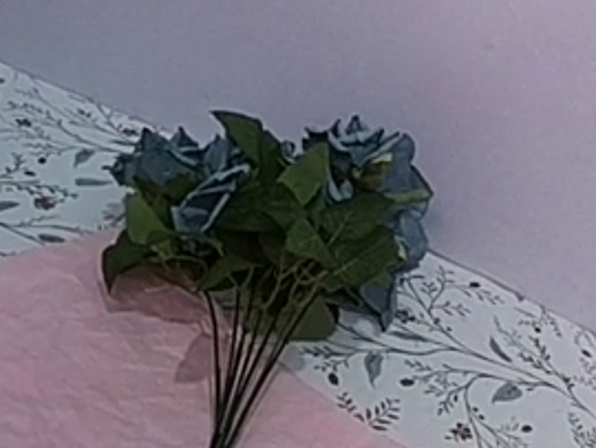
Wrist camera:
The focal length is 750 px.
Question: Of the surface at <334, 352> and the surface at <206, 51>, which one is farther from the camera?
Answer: The surface at <206, 51>

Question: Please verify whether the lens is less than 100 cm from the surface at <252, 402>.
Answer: Yes

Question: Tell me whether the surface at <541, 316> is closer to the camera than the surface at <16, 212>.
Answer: No

